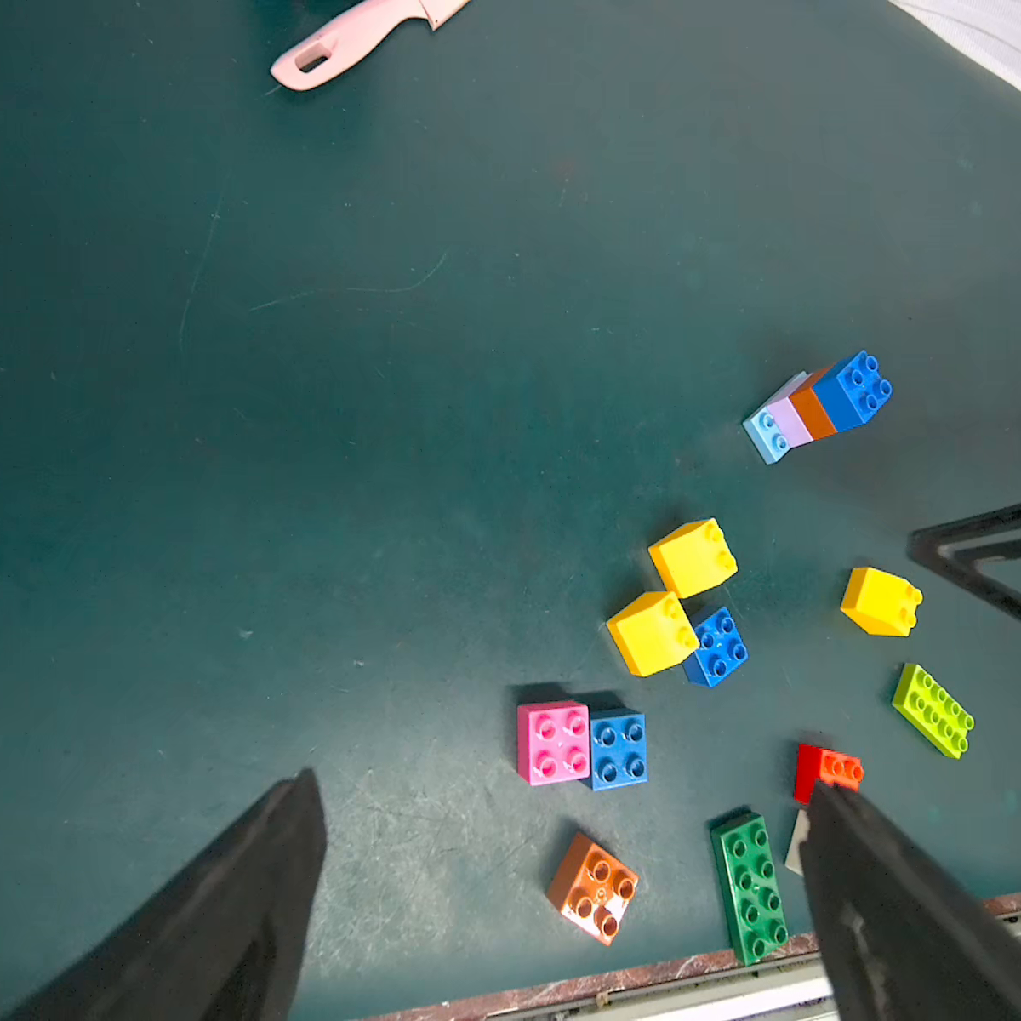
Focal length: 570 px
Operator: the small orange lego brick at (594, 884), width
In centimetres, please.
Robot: around 3.8 cm
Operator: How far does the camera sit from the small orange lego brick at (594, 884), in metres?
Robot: around 0.274 m
